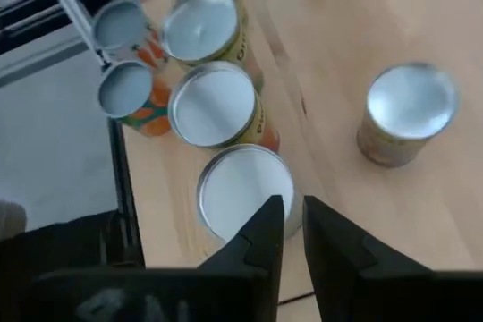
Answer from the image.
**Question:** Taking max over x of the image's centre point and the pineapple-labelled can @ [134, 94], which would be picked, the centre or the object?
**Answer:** the centre

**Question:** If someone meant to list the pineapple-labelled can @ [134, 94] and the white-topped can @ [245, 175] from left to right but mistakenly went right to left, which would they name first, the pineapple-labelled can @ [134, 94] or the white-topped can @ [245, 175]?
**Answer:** the white-topped can

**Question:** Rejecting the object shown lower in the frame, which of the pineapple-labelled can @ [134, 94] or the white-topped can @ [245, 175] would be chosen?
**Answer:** the pineapple-labelled can

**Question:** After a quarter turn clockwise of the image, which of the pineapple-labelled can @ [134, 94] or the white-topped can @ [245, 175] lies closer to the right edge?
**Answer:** the pineapple-labelled can

